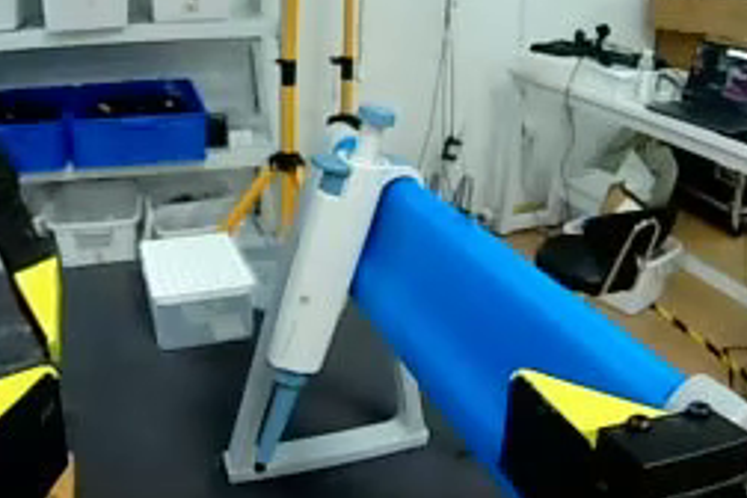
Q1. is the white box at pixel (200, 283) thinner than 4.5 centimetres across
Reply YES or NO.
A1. NO

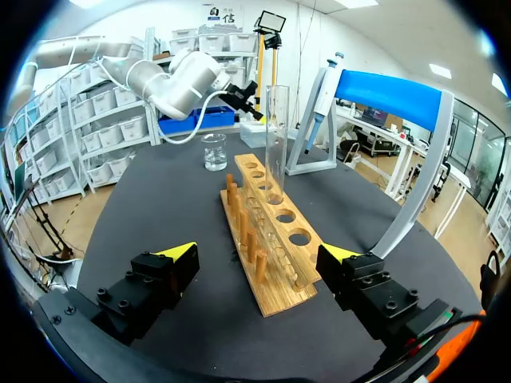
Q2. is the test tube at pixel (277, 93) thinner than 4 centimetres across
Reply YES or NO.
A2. YES

